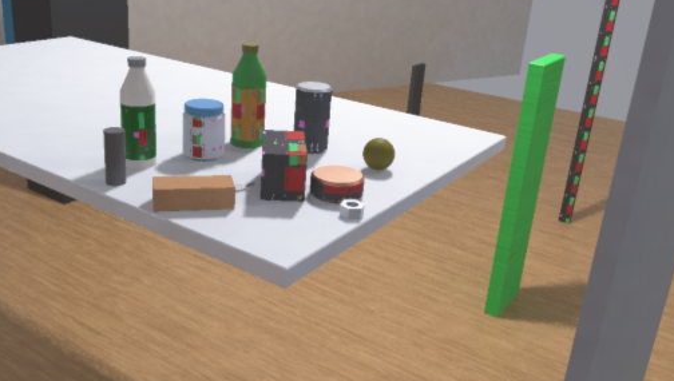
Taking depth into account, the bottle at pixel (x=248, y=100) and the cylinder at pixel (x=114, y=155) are 0.3 metres apart.
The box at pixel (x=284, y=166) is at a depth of 1.0 metres.
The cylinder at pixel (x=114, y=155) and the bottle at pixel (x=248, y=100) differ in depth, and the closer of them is the cylinder.
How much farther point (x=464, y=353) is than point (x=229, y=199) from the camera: 1.2 metres.
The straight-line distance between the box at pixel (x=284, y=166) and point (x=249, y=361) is 1.2 metres.
